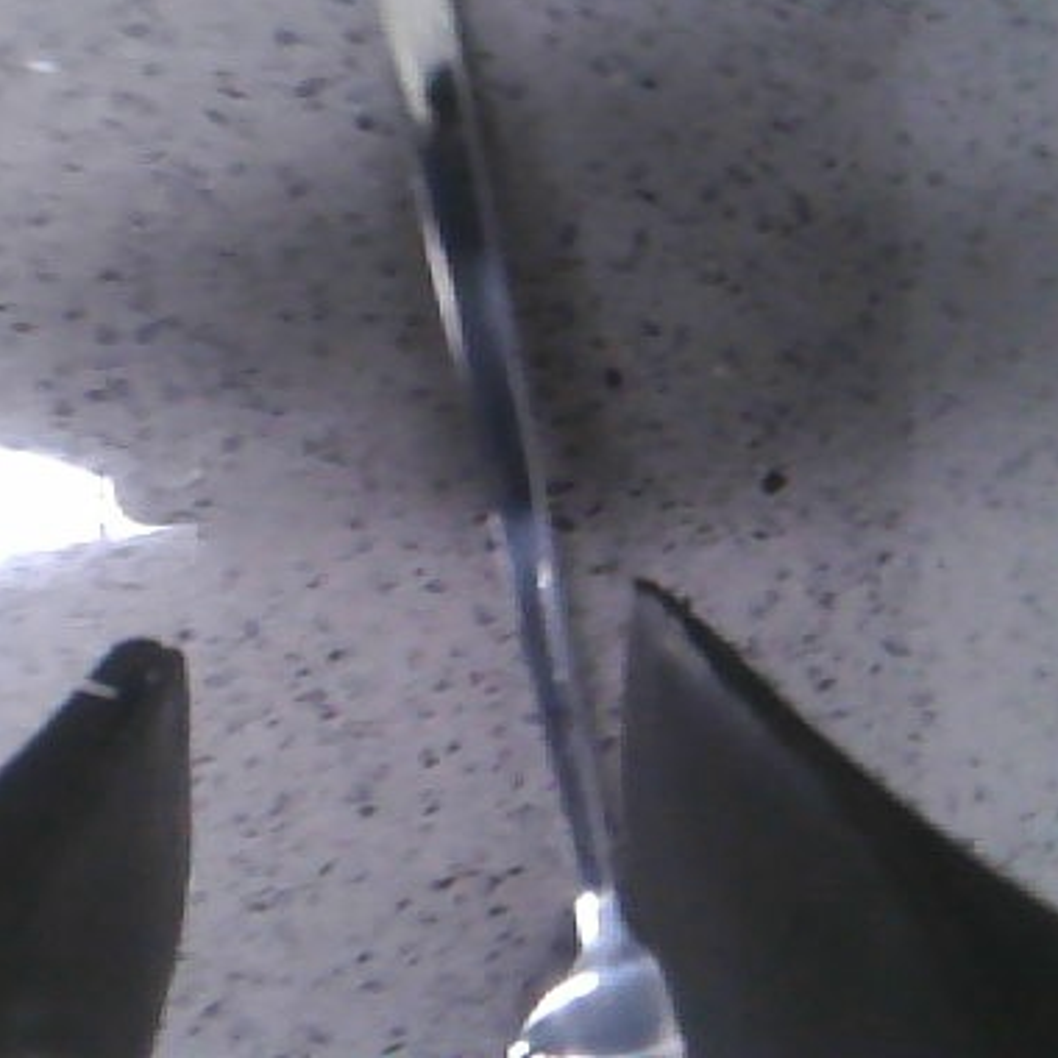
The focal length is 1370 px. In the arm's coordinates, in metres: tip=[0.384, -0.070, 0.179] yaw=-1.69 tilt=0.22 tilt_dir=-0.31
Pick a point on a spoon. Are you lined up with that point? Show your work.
Spoon: at (608, 1009)
Where the gripper would land: (395, 520)
Error right in the image: about 0.028 m
Error up in the image: about -0.075 m
Image right, in the arm's axes = (cos(yaw), sin(yaw)) = (cos(-1.69), sin(-1.69)) = (-0.119, -0.993)
Image up, in the arm's axes = (-sin(yaw), cos(yaw)) = (0.993, -0.119)
Move = error right * image right + error up * image up = 0.028 * (-0.119, -0.993) + (-0.075) * (0.993, -0.119) = (-0.078, -0.019) m
Goal = tip + move = (0.384, -0.070) + (-0.078, -0.019) = (0.306, -0.089) m
Length of the move = sqrt((-0.078)^2 + (-0.019)^2) = 0.080 m
Lined up (within 0.02 m)? 0.080 >= 0.02, so no
